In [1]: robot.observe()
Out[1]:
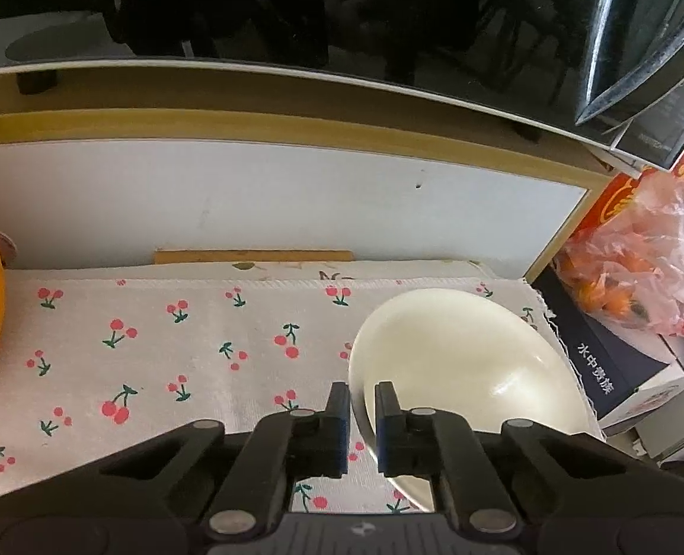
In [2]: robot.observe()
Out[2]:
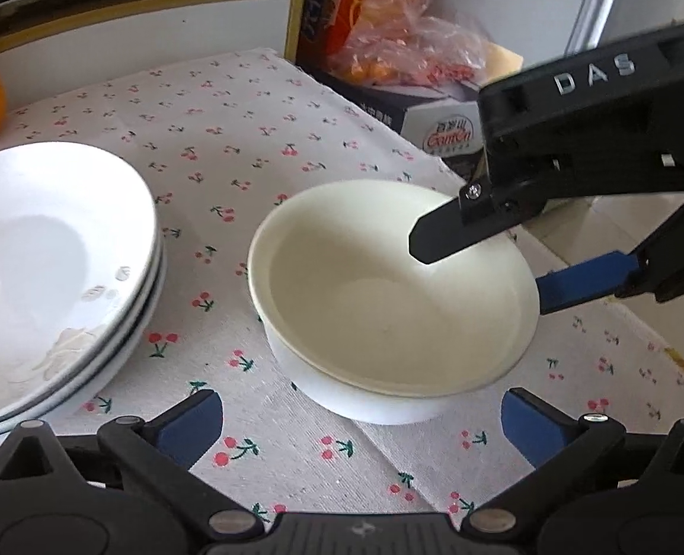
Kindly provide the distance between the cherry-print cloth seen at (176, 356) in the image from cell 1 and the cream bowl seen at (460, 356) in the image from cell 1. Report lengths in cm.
A string stretched from the cherry-print cloth seen at (176, 356) in the image from cell 1 to the cream bowl seen at (460, 356) in the image from cell 1 would measure 12.9 cm.
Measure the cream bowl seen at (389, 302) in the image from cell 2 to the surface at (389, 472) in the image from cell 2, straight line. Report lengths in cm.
The real-world distance between the cream bowl seen at (389, 302) in the image from cell 2 and the surface at (389, 472) in the image from cell 2 is approximately 7.1 cm.
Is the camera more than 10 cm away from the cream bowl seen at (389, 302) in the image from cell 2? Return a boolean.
True
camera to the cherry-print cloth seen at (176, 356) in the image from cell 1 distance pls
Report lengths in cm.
Measured from the camera, the cherry-print cloth seen at (176, 356) in the image from cell 1 is 18.6 cm away.
